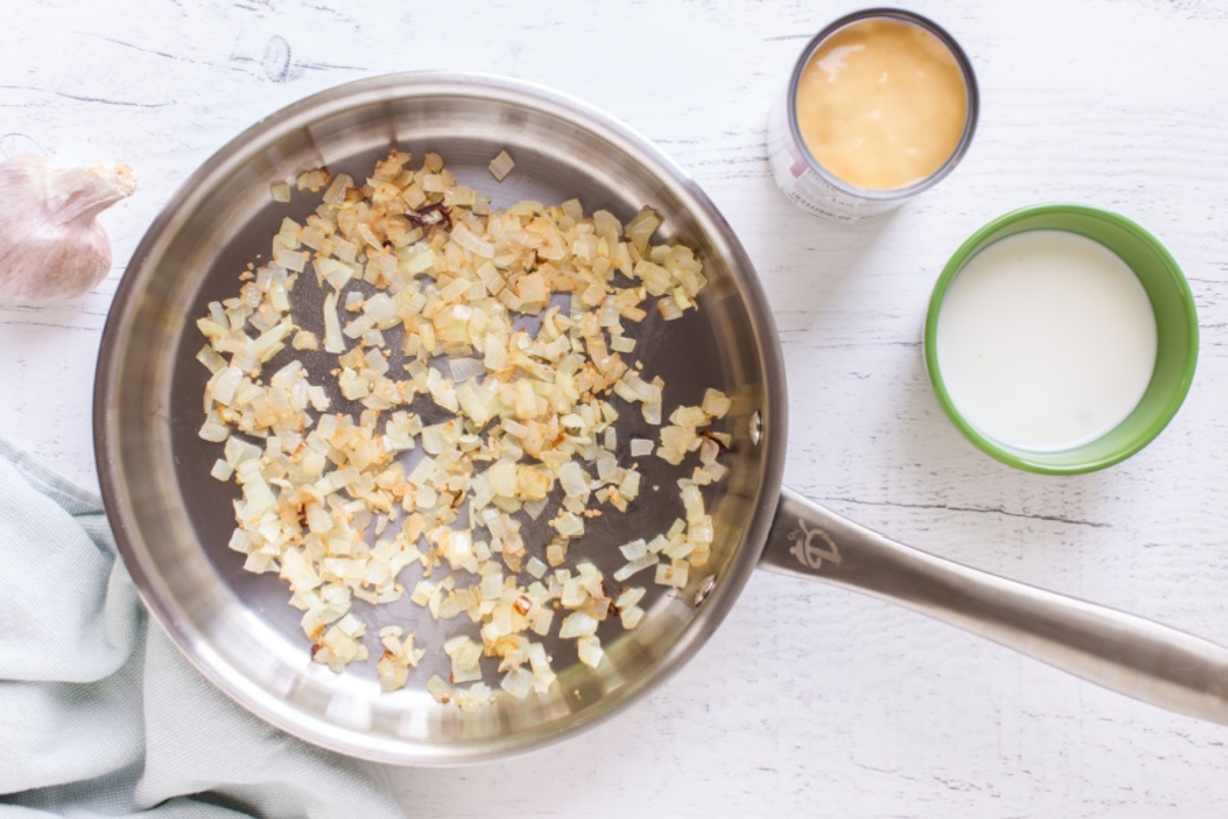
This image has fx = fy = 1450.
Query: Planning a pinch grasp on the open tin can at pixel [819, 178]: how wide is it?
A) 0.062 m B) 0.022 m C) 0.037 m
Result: A)
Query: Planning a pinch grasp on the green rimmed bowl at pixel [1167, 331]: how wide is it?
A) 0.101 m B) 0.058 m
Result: A)
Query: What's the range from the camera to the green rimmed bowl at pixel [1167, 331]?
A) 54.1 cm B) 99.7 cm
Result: A)
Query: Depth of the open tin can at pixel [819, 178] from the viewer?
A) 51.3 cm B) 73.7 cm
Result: A)
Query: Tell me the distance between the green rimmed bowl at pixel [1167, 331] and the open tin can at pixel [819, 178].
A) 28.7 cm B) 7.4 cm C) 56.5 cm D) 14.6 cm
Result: D)
